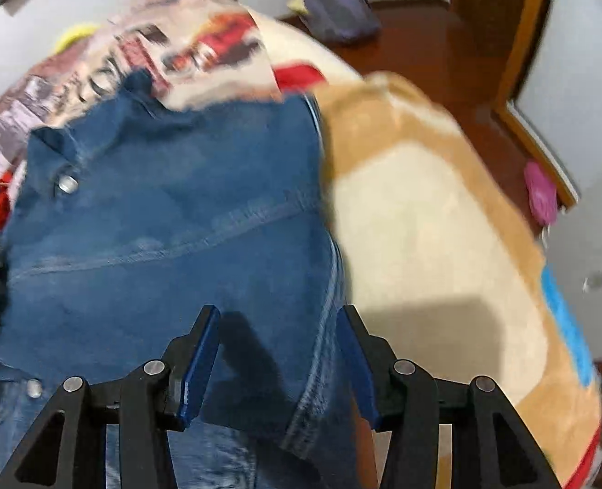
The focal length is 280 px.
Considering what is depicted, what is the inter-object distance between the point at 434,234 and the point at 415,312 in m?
0.05

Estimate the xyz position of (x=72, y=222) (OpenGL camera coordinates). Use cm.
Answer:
(-20.7, 2.0, -19.7)

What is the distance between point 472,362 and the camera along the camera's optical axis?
127mm

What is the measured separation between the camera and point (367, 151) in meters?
0.19

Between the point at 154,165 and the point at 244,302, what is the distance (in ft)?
0.49

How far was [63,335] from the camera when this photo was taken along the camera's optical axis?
145mm

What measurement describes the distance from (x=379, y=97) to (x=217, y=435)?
0.28 metres

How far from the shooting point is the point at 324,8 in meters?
0.93

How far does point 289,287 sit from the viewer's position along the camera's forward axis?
0.467ft

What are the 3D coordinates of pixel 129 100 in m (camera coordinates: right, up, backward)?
(-0.154, 0.134, -0.201)

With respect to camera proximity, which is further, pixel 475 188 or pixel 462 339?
pixel 475 188

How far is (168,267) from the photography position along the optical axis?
165mm

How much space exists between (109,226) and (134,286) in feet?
0.23

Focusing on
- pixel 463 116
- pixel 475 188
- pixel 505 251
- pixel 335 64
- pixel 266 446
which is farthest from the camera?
pixel 463 116

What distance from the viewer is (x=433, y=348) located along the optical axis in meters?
0.14

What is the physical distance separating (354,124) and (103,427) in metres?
0.23

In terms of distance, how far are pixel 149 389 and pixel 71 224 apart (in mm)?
223

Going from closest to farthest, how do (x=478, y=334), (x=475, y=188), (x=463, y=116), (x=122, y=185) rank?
1. (x=478, y=334)
2. (x=475, y=188)
3. (x=122, y=185)
4. (x=463, y=116)

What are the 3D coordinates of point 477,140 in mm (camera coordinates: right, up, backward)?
(617, 354, -795)

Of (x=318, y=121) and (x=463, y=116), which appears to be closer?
(x=318, y=121)

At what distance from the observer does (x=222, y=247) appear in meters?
0.16

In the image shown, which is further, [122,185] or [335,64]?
[335,64]

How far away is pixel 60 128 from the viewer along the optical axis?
0.23 metres
